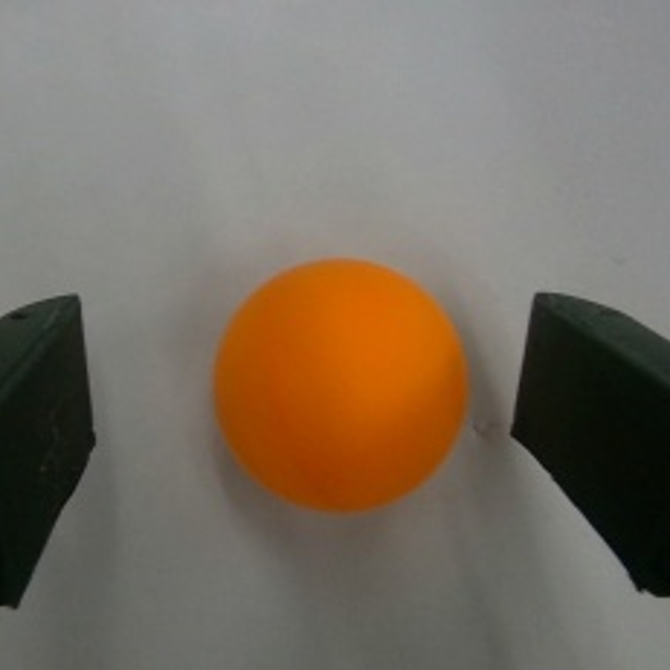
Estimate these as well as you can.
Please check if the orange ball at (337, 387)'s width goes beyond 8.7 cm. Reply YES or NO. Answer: NO
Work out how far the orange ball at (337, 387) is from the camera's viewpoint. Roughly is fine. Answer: 0.09 m
